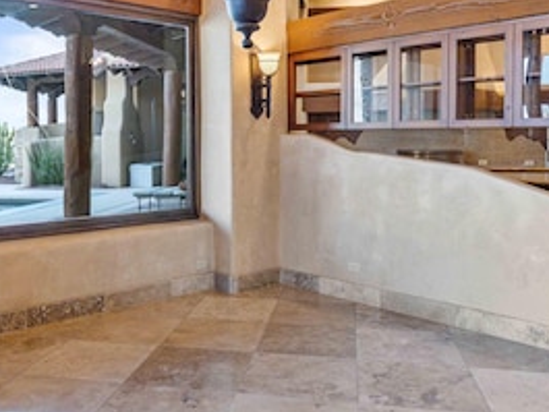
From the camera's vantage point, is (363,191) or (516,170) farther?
(516,170)

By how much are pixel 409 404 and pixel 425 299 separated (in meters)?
1.68

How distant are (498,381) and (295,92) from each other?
3.35m

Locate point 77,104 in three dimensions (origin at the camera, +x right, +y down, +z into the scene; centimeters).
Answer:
(-176, -91, 502)

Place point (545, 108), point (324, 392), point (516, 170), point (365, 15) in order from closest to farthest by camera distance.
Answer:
point (324, 392)
point (545, 108)
point (365, 15)
point (516, 170)

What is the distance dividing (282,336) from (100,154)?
227 centimetres

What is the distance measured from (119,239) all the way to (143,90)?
4.78 ft

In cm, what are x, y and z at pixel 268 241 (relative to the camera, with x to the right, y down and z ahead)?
(-9, 32, 597)

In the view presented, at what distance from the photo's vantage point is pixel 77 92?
5.00 m

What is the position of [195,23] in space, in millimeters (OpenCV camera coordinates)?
(-792, -1812, 5602)

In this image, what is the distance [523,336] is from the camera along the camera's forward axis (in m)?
4.56

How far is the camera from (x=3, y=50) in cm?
452

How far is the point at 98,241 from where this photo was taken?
494cm

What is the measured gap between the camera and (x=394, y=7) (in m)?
5.43

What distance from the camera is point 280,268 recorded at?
239 inches

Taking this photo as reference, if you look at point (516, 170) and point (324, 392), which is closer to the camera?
point (324, 392)

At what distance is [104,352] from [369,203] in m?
2.60

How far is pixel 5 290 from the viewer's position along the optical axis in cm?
438

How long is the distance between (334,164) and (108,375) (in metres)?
2.84

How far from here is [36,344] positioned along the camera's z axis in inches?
166

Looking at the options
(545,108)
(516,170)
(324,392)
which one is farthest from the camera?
(516,170)

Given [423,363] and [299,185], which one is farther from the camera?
[299,185]

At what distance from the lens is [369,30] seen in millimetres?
5557
